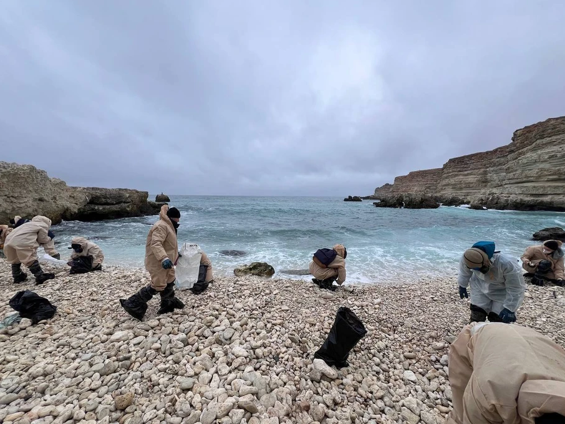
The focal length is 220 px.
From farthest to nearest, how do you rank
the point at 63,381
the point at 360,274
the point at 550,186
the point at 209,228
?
1. the point at 550,186
2. the point at 209,228
3. the point at 360,274
4. the point at 63,381

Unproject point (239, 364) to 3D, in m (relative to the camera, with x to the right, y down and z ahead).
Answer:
(-0.60, 2.07, 2.98)

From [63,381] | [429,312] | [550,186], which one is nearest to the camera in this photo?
[63,381]

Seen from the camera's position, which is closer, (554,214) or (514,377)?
(514,377)

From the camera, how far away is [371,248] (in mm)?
13247

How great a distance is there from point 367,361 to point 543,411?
2.43m

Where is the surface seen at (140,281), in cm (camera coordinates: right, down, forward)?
(-393, 192, 596)

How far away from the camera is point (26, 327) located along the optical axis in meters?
3.71

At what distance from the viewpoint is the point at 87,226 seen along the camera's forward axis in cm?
1953

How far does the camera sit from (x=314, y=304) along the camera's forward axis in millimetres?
5155

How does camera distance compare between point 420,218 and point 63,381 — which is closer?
point 63,381

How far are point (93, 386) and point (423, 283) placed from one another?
870 centimetres

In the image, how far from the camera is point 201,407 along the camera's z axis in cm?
239

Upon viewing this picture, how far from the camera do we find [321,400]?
2.58m

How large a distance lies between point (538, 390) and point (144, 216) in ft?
108

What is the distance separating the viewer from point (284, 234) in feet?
57.5

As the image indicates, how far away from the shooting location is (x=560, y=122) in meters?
33.3

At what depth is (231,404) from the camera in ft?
7.80

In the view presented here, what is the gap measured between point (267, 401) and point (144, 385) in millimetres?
1498

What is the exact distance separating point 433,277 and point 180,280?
8842mm

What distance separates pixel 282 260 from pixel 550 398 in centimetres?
971

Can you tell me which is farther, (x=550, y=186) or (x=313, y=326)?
(x=550, y=186)

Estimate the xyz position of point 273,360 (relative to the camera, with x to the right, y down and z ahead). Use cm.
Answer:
(-14, 212, 313)
